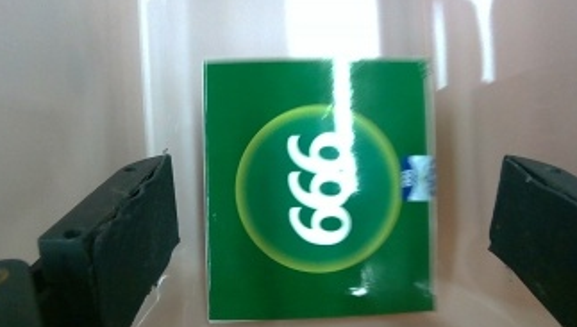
* **range offset the spot at pixel <127, 104> behind the spot at pixel <211, 79>:** 3.5 cm.
* **true distance the spot at pixel <156, 67> to the spot at pixel <211, 79>:** 5.2 cm.
* **d(the spot at pixel <127, 104>, the spot at pixel <513, 70>):** 21.1 cm.
* **camera depth of the spot at pixel <340, 40>:** 20.6 cm.
